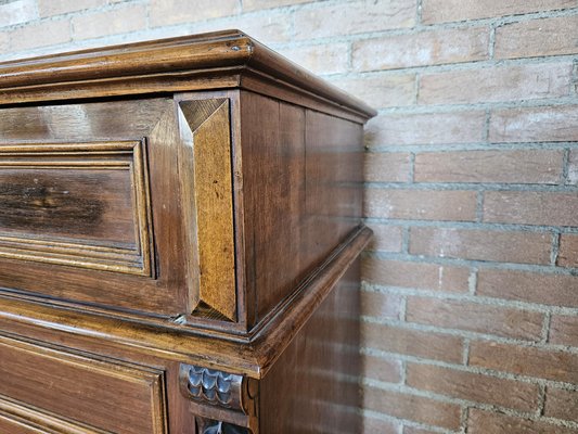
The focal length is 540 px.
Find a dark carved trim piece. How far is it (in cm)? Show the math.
Pixel: (213, 386)
Edge pixels: (181, 374), (242, 398)
Span in pixels = sqrt((242 - 181)^2 + (398 - 374)^2) = 66 px
Physical span: about 5.0 cm
Depth = focal length * physical span / span in pixels = 540 * 5.0 / 66 = 40.9 cm
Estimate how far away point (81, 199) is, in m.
0.453
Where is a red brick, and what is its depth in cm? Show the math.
Pixel: (497, 84)
Edge pixels: (420, 90), (570, 78)
Span in pixels = sqrt((570 - 420)^2 + (90 - 78)^2) = 150 px
Physical span: about 20.1 cm
Depth = focal length * physical span / span in pixels = 540 * 20.1 / 150 = 72.4 cm
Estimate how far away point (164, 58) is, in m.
0.377
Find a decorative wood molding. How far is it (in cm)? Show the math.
Pixel: (209, 205)
Edge pixels: (203, 101), (216, 318)
Span in pixels = sqrt((216 - 203)^2 + (318 - 101)^2) = 217 px
Physical span: about 16.1 cm
Depth = focal length * physical span / span in pixels = 540 * 16.1 / 217 = 40.1 cm
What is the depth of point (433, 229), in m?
0.783
